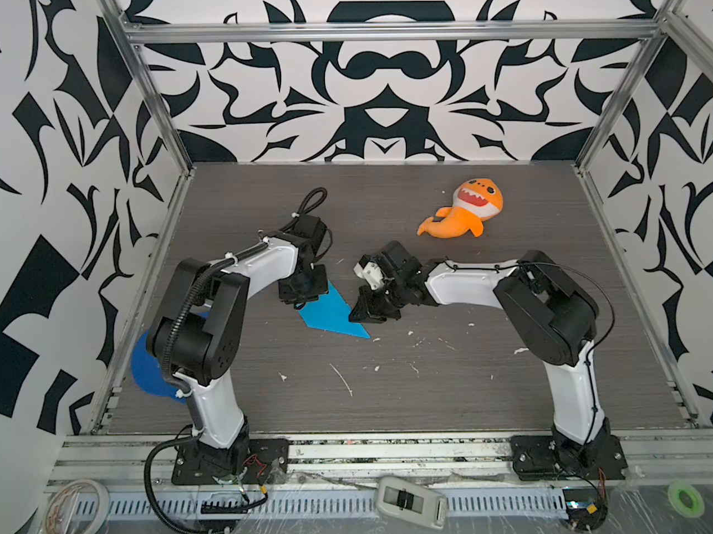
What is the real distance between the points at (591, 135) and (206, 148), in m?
1.124
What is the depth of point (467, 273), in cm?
65.3
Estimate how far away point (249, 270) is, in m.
0.567
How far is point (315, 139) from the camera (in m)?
1.224
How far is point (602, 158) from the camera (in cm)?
122.2
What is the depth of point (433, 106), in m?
1.152
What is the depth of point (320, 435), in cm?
79.7
